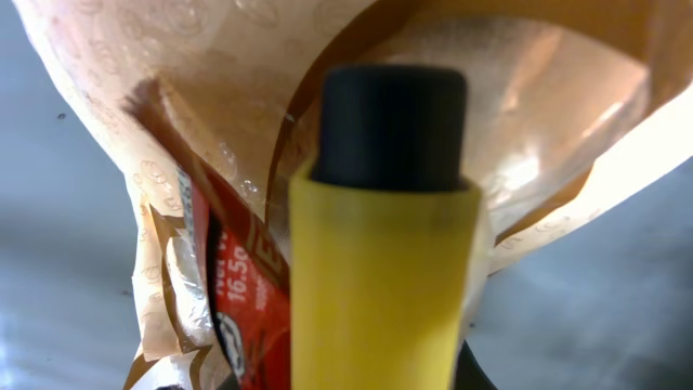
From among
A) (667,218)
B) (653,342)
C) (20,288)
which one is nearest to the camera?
(667,218)

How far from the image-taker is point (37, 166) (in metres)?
0.144

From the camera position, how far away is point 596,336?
0.479ft

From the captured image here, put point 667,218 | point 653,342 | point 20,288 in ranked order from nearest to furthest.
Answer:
1. point 667,218
2. point 653,342
3. point 20,288

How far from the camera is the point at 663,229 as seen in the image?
0.412 ft

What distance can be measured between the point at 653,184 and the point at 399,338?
120mm

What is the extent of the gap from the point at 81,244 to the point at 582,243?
0.685 ft

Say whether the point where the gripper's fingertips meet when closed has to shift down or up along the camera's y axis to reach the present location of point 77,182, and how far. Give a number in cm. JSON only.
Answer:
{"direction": "up", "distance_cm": 3.9}

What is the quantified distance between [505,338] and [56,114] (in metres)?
0.201

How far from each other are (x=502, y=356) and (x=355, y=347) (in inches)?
5.32

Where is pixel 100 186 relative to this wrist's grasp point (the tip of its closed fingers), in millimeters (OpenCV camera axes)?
(-100, -37, 47)

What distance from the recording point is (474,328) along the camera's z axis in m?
0.151

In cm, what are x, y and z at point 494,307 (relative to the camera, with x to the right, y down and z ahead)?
(6.1, 4.6, 14.6)

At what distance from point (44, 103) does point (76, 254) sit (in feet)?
0.225

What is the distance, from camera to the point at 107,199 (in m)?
0.145

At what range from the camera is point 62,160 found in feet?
0.459

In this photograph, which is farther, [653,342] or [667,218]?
[653,342]

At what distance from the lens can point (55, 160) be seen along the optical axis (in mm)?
141

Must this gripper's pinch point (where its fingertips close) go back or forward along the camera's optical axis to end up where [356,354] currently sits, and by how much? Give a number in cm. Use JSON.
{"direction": "back", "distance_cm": 4.5}

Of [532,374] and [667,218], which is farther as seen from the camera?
[532,374]

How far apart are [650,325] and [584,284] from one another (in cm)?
3.5

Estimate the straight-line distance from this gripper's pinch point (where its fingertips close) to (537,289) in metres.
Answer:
0.090

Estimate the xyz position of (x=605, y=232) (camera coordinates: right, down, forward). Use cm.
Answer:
(9.4, 1.3, 12.7)

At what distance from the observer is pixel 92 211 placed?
0.149 m

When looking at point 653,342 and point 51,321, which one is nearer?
point 653,342

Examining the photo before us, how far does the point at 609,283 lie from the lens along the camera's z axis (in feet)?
0.447

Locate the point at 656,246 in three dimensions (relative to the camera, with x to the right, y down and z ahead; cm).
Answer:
(11.4, 1.9, 12.8)
